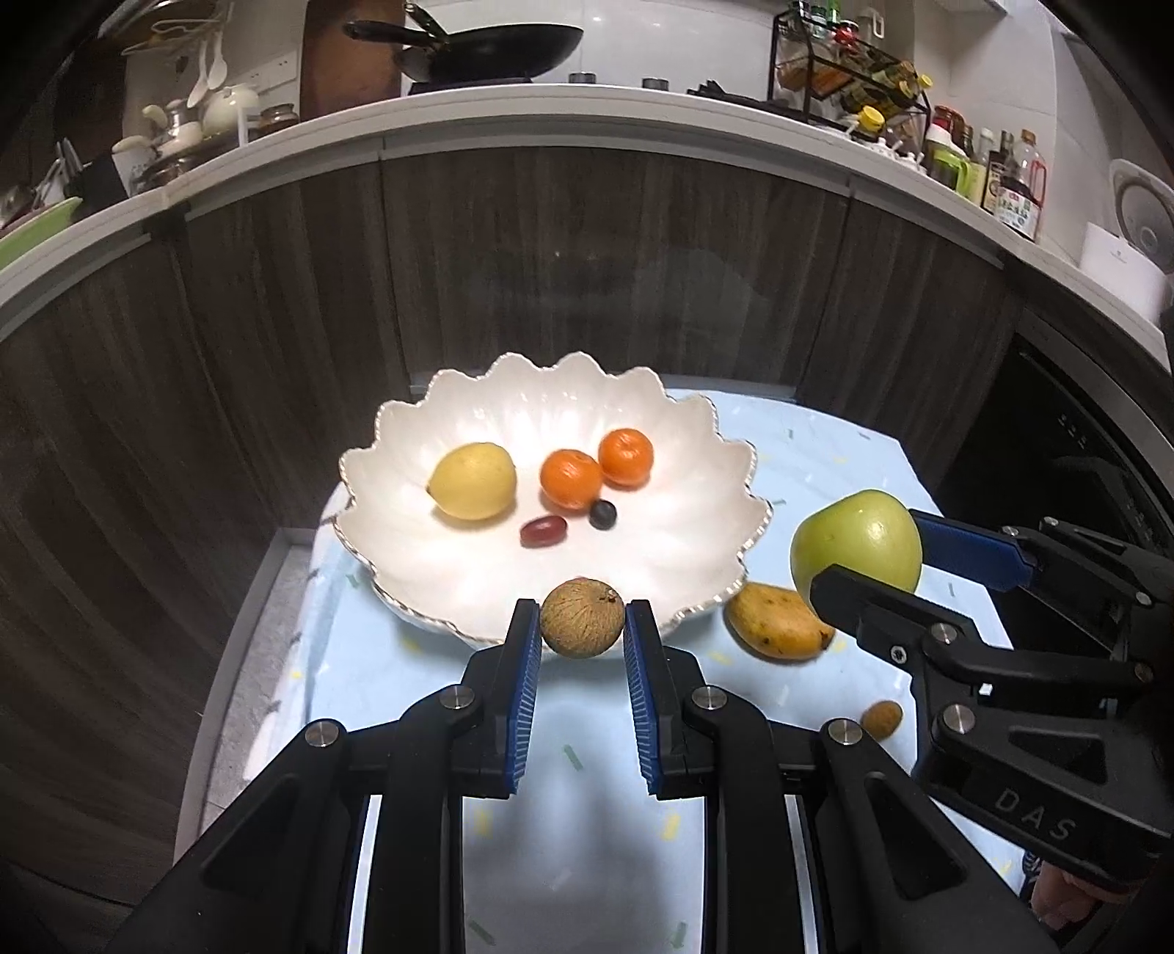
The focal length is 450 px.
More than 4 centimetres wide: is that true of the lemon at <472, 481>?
yes

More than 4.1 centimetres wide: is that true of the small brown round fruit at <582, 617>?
no

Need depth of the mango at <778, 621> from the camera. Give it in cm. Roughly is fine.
I'd say 25 centimetres.

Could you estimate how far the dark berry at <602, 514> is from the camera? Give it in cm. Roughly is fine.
I'd estimate 32 centimetres.

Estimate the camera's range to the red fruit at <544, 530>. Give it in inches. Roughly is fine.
12 inches, roughly.

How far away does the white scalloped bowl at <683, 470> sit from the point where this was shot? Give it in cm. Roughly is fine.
The depth is 35 centimetres.

